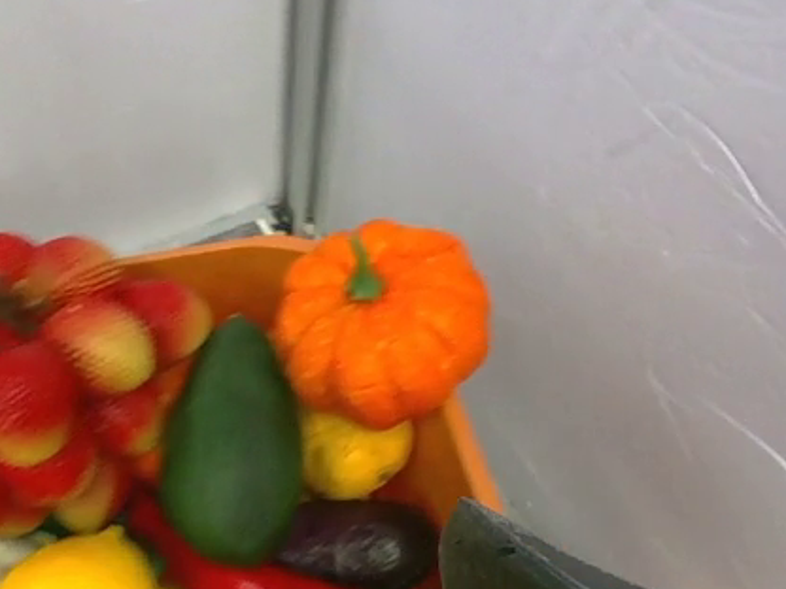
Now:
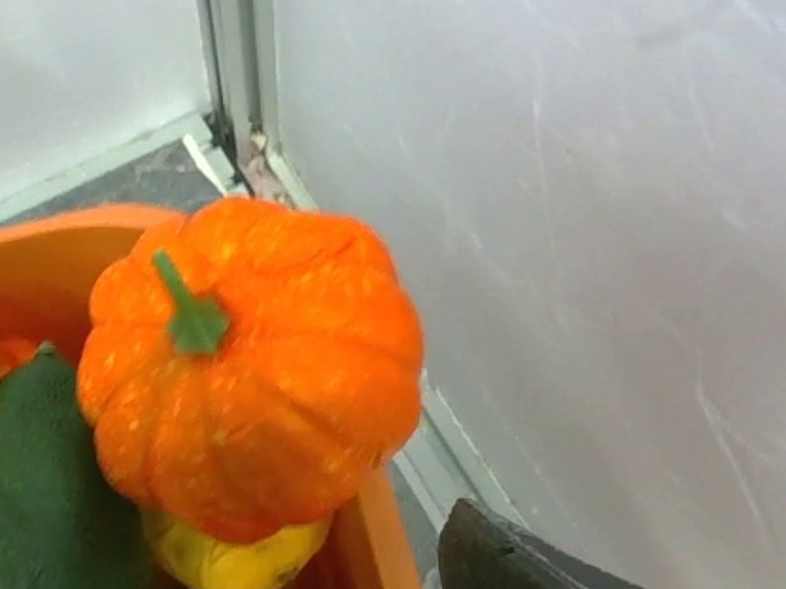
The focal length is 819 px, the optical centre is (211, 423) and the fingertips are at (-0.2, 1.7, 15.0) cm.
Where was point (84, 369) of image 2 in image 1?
[285, 314]
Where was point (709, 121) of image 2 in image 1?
[649, 197]
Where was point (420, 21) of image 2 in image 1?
[459, 141]
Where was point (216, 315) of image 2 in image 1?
[376, 279]
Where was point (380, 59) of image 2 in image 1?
[425, 166]
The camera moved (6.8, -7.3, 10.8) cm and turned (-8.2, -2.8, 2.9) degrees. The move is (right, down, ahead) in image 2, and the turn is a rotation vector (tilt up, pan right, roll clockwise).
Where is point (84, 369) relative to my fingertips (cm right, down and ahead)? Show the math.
Same point in image 1: (285, 314)
Lens distortion: small
Without the rotation = (285, 314) rotated by (8.2, 2.8, -2.9) degrees = (320, 186)
Disparity in x = 320 - 84 = 236 px
Pixels from centre = 320 - 211 = 109 px
Depth = (focal length * move right - pixels from centre * move ahead) / disparity = (819 * 6.8 - 109 * 10.8) / 236 = (5569.2 - 1177.2) / 236 = 4392 / 236 = 18.6 cm
Right of the camera = (x - centre x) * depth / focal length = (84 - 211) * 18.6 / 819 = -2.9 cm
Down from the camera = (y - centre y) * depth / focal length = (369 - 423) * 18.6 / 819 = -1.2 cm
From the fingertips = (right, down, depth) - fingertips = (-2.9, -1.2, 18.6) - (-0.2, 1.7, 15.0) = (-2.7, -2.9, 3.6) cm
Between the fingers? no
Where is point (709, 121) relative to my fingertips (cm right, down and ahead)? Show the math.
Same point in image 1: (649, 197)
Lens distortion: small
Without the rotation = (649, 197) rotated by (8.2, 2.8, -2.9) degrees = (712, 31)
Disparity in y = 31 - 121 = -90 px
Pixels from centre = 31 - 423 = -392 px
Depth = (focal length * move down - pixels from centre * move ahead) / disparity = (819 * (-7.3) - (-392) * 10.8) / (-90) = (-5978.7 - (-4233.6)) / (-90) = -1745.1 / (-90) = 19.4 cm
Right of the camera = (x - centre x) * depth / focal length = (709 - 211) * 19.4 / 819 = 11.8 cm
Down from the camera = (y - centre y) * depth / focal length = (121 - 423) * 19.4 / 819 = -7.2 cm
From the fingertips = (right, down, depth) - fingertips = (11.8, -7.2, 19.4) - (-0.2, 1.7, 15.0) = (12.0, -8.9, 4.4) cm
Between the fingers? no
